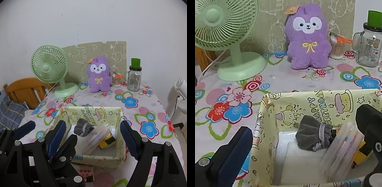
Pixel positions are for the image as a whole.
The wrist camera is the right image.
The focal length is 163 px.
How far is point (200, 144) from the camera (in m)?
0.264
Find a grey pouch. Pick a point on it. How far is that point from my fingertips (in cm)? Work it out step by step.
Where the fingertips would meet: pixel (311, 126), depth ≈ 13.1 cm
Grey pouch: pixel (315, 134), depth ≈ 23.6 cm
Ahead = object depth − fingertip depth = 23.6 − 13.1 = 10.5 cm
Right of the fingertips ≈ 0.6 cm
Down from the fingertips ≈ 4.1 cm
Distance = √(ahead² + right² + down²) = √(10.5² + 0.6² + 4.1²) = 11.3 cm
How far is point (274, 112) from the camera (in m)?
0.265
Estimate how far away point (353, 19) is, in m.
0.576
